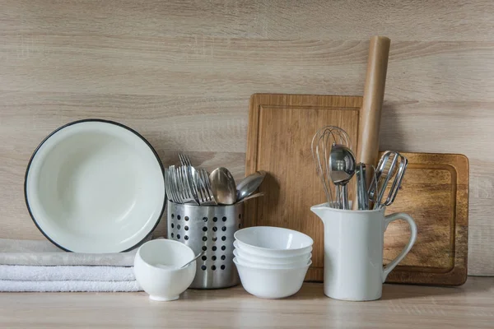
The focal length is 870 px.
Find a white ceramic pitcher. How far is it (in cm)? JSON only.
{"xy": [357, 251], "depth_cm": 125.8}
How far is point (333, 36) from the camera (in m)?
1.419
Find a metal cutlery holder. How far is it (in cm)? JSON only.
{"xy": [208, 240], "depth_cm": 130.1}
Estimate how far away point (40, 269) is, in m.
1.282
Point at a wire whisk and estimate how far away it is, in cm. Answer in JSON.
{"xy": [323, 155], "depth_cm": 138.9}
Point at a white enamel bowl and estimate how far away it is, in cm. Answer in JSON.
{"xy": [95, 187], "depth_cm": 141.1}
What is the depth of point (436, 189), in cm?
137.2
